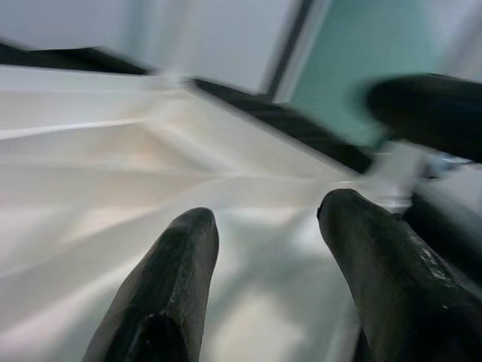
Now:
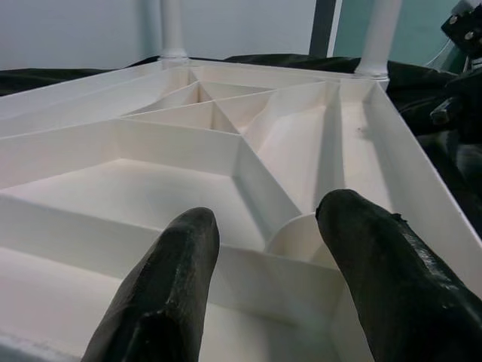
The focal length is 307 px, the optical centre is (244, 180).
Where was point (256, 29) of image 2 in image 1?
[222, 57]
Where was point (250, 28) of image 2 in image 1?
[216, 55]
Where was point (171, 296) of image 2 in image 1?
on the gripper
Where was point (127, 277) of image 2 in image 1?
on the gripper
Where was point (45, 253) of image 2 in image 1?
out of view
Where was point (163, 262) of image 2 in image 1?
on the gripper
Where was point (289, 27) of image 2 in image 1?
[256, 66]
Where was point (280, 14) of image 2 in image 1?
[250, 51]
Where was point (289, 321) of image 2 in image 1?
out of view
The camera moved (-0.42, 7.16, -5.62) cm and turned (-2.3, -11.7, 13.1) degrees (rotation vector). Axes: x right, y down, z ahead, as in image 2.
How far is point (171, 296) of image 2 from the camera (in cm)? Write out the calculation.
In image 1: it moves with the camera, so can't triangulate
Estimated depth: about 5.9 cm
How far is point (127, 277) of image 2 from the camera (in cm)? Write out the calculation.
In image 1: it moves with the camera, so can't triangulate
Estimated depth: about 6.7 cm
